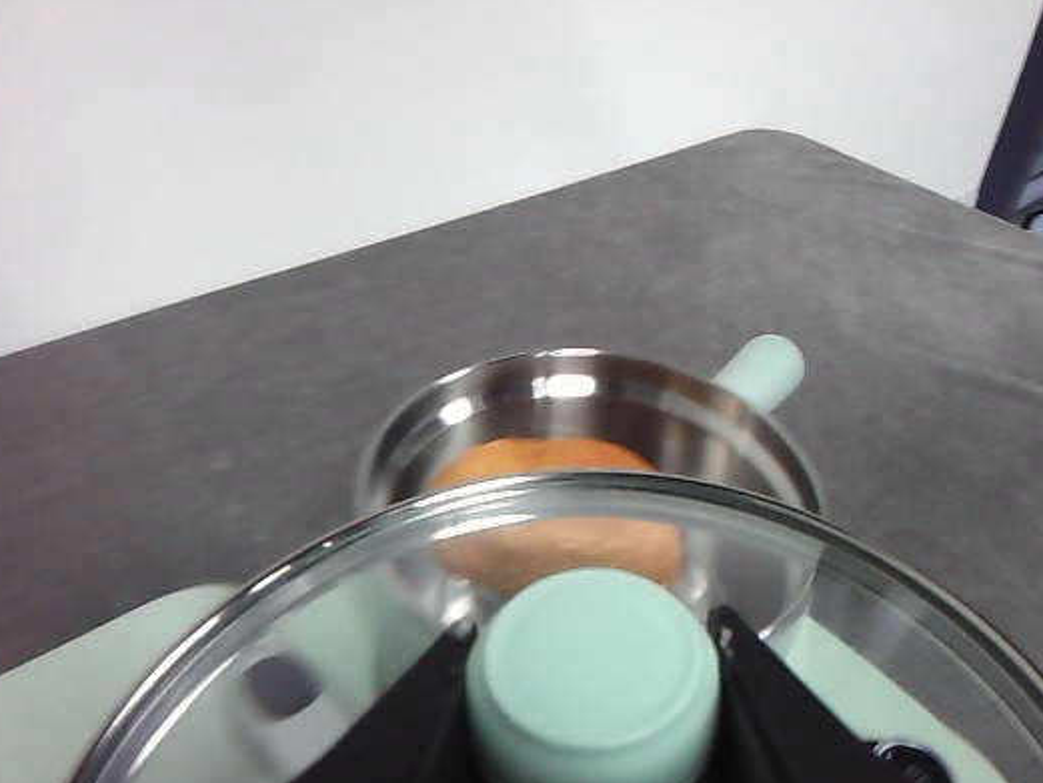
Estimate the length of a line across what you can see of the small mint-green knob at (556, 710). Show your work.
Actual size ≈ 2.5 cm
Endpoints: (471, 710), (715, 710)
Size in pixels = 715 − 471 = 244 px
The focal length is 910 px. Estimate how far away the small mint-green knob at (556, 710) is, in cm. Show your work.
Depth = focal length × actual size ÷ size in pixels = 910 × 2.5 ÷ 244 = 9.3 cm
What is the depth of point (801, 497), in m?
0.312
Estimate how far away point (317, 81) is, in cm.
60.9
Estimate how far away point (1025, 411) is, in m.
0.606
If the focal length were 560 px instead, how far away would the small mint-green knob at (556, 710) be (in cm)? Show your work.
Depth = focal length × actual size ÷ size in pixels = 560 × 2.5 ÷ 244 = 5.7 cm
